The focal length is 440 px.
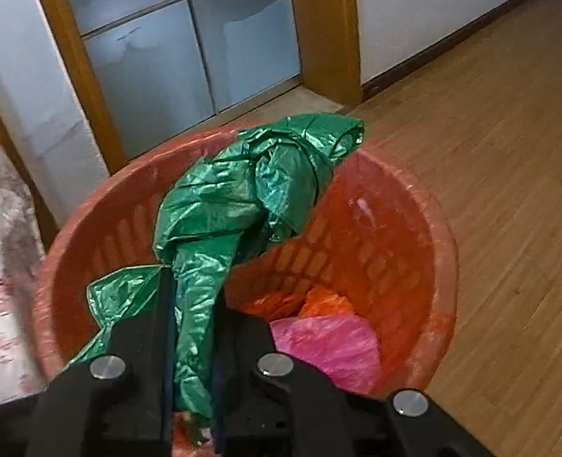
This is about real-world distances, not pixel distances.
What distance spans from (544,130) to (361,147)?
162.2 centimetres

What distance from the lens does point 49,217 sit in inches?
43.10

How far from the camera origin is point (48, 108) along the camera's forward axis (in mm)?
950

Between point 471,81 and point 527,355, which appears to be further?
point 471,81

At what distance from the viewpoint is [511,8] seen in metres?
2.40

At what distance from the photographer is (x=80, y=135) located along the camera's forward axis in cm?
104.7

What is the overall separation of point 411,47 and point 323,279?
1.71 metres

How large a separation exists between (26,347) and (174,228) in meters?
0.19

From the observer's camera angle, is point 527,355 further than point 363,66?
No

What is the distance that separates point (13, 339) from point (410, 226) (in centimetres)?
27.0

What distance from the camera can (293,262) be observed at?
46.0cm

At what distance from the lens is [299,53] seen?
1778mm

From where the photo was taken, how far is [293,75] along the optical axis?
184.2cm

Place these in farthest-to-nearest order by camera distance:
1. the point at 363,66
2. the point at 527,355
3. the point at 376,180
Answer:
the point at 363,66 → the point at 527,355 → the point at 376,180

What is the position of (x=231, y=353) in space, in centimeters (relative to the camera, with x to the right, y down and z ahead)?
(-0.9, 2.6, 8.7)

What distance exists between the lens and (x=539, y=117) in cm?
159.5

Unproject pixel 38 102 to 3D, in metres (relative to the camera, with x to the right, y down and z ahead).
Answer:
(-0.587, -0.304, 0.922)

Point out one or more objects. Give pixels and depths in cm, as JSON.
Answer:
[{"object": "twisted green plastic bag", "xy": [249, 202], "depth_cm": 11.4}, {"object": "round orange plastic basket", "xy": [442, 252], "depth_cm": 25.9}, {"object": "pink bag", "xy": [328, 341], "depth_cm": 37.2}, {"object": "wood-plank floor", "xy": [549, 209], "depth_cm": 125.3}]
